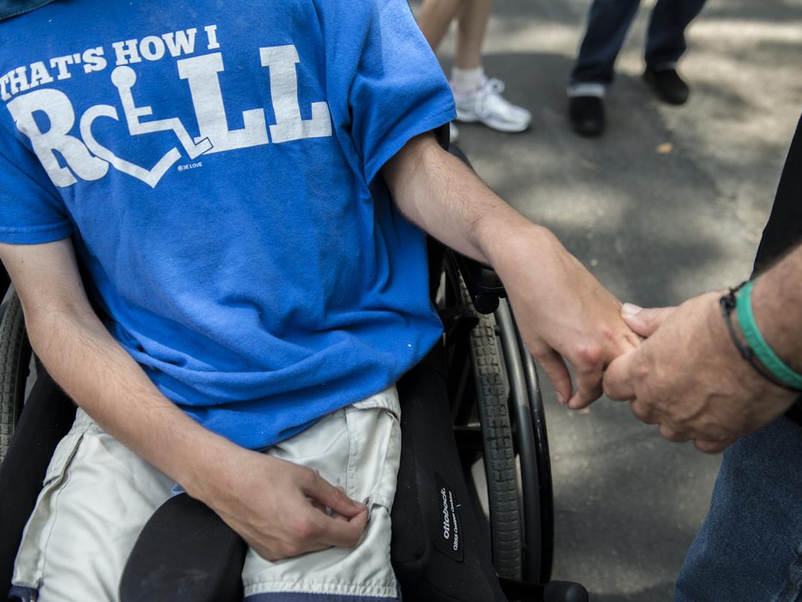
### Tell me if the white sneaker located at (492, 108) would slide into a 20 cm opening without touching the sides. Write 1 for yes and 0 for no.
1

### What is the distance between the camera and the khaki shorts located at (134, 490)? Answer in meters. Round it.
Roughly 0.98 m from the viewpoint.

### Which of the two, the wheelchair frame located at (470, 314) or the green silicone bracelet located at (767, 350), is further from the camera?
The wheelchair frame is further away.

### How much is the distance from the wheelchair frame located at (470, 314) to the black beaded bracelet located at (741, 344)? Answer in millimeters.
About 421 mm apart.

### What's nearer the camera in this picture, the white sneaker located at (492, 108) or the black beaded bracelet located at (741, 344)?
It's the black beaded bracelet.

